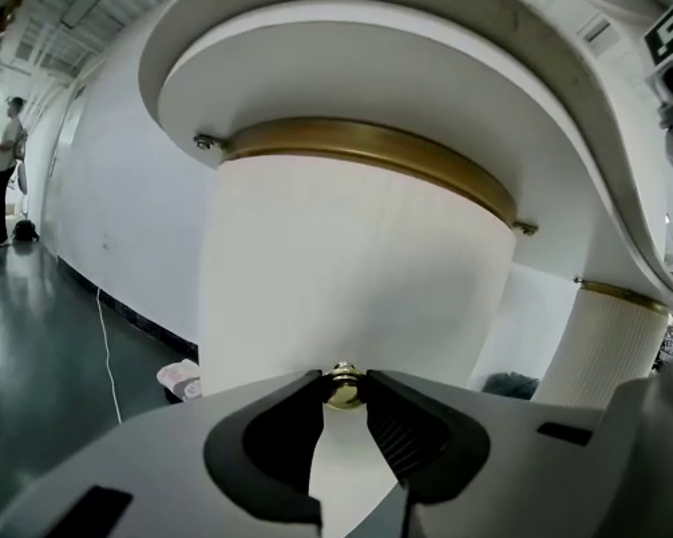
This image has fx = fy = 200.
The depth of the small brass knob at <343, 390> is 9.7 centimetres.
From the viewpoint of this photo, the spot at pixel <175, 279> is 75.1 centimetres away.
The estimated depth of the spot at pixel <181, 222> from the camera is 72.4 centimetres.
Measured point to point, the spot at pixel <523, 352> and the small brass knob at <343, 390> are 95.2 centimetres apart.
